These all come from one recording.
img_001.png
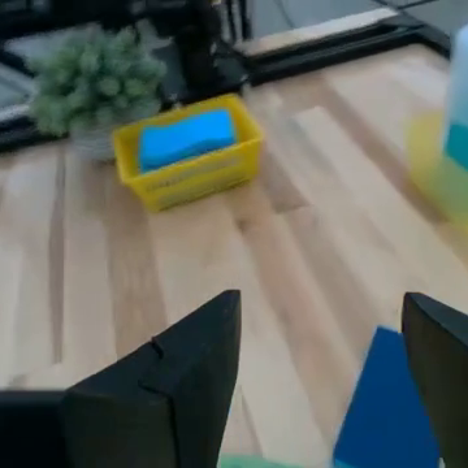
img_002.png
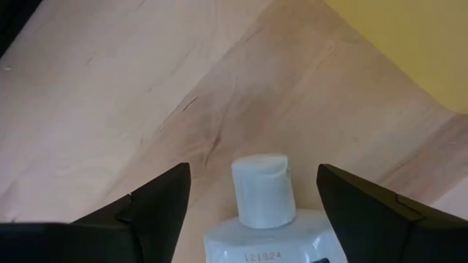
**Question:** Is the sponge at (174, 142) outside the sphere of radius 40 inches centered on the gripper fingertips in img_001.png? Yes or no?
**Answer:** no

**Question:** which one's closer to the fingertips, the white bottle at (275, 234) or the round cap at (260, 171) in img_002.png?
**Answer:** the round cap

